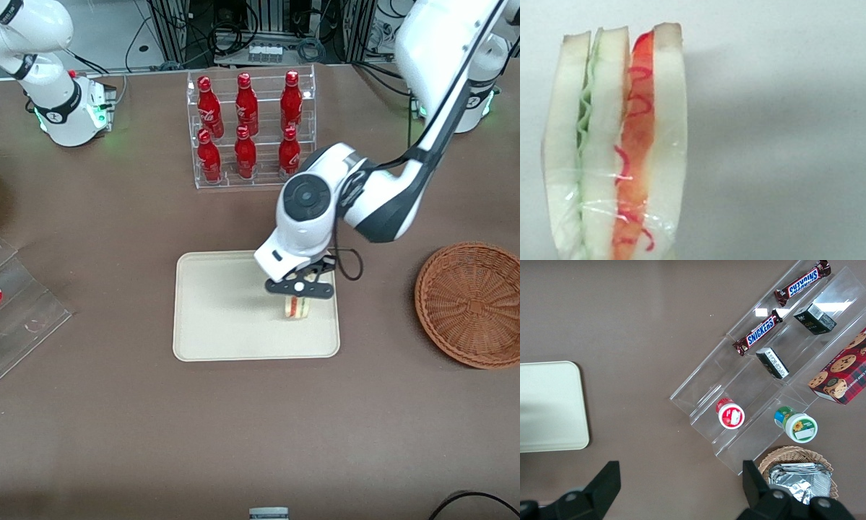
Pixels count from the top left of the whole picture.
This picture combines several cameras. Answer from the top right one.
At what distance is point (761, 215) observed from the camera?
28.3 centimetres

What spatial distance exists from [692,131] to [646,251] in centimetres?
14.4

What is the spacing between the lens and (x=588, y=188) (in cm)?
13.3

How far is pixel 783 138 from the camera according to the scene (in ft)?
0.90

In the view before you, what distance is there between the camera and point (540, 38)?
9.76 inches

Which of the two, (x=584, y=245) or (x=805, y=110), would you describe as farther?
(x=805, y=110)

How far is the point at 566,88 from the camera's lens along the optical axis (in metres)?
0.15

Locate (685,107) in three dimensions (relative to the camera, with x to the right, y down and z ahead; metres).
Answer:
(-0.003, -0.007, 0.143)

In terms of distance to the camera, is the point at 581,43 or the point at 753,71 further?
the point at 753,71

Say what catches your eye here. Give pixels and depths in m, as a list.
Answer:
- plastic-wrapped sandwich (619, 161): 0.136 m

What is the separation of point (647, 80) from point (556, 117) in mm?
33

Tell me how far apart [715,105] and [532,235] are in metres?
0.14

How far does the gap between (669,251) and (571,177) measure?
37mm

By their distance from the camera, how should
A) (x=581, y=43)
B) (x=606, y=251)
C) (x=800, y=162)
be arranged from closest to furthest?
(x=606, y=251) → (x=581, y=43) → (x=800, y=162)

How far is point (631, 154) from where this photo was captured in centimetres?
13.7

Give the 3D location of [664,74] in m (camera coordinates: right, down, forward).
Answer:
(-0.010, -0.019, 0.151)

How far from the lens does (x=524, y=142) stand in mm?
259

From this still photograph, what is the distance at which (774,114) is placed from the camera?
27.0 centimetres
